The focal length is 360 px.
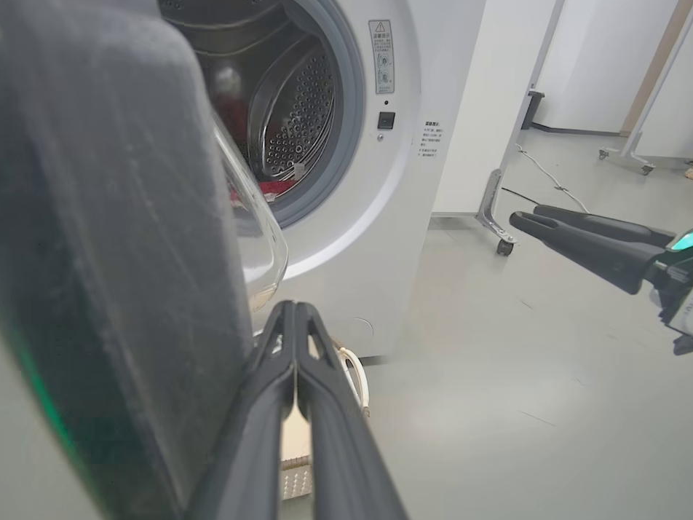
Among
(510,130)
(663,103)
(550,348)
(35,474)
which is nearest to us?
(35,474)

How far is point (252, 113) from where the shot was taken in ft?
2.27

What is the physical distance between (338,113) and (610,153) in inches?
97.39

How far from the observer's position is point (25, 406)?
508 mm

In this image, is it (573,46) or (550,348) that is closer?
(550,348)

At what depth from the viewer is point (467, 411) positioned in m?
0.65

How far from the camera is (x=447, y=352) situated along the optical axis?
0.77m

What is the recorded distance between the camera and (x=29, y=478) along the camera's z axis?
0.43 metres

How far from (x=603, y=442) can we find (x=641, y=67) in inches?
109.96

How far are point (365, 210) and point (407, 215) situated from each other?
0.06 m

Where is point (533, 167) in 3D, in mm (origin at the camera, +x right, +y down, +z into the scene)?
(982, -484, 1971)

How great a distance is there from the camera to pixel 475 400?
2.212 ft

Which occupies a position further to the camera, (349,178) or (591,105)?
(591,105)

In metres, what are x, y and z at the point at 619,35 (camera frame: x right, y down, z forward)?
(1.709, -1.405, 2.297)

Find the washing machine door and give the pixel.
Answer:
(255, 210)

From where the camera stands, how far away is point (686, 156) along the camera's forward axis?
2.31 metres

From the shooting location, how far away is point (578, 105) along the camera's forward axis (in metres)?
2.55

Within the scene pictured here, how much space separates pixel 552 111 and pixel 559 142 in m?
0.27
